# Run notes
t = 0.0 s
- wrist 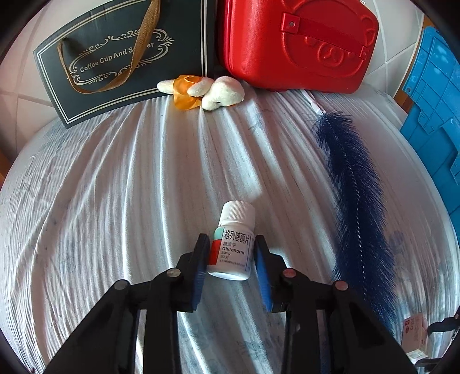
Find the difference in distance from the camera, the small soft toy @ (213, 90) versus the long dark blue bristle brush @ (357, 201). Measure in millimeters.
Around 33 mm.
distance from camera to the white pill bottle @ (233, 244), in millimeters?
Around 105 mm.
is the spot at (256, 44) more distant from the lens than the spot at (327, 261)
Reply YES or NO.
YES.
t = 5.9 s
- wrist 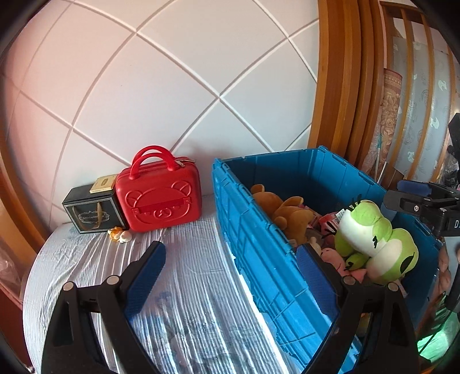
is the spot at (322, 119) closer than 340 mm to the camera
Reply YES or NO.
NO.
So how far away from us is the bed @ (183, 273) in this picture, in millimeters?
Around 501 mm.
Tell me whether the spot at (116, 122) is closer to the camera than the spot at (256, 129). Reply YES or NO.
YES.
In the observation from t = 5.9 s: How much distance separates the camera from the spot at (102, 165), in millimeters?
Around 575 mm.
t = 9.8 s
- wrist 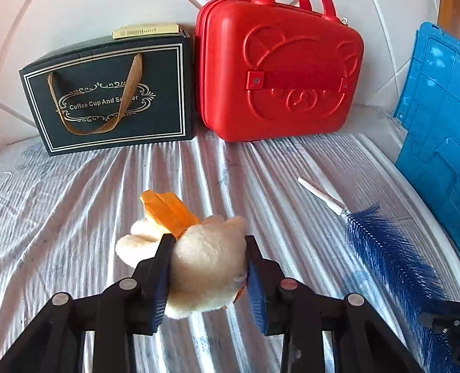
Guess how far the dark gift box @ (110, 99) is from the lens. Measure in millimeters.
Around 292 mm.
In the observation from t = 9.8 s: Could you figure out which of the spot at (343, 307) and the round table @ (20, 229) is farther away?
The round table @ (20, 229).
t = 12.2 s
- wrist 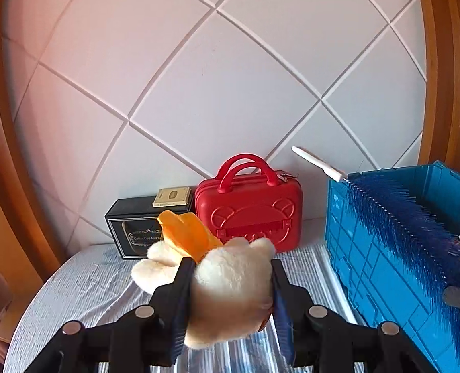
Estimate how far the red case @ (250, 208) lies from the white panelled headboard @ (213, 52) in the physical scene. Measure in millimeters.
Around 451 mm.
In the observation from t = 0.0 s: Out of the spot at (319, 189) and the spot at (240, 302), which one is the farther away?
The spot at (319, 189).
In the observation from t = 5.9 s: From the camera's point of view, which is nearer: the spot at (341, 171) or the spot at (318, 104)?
The spot at (341, 171).
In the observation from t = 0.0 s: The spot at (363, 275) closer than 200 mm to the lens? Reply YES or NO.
YES.
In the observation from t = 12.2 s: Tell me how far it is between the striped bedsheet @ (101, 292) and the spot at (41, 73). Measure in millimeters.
Around 743 mm.
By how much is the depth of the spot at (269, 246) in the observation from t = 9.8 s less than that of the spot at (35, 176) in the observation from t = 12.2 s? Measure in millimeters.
463 mm.
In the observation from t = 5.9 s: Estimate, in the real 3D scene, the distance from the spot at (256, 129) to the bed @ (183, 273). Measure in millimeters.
Around 627 mm.
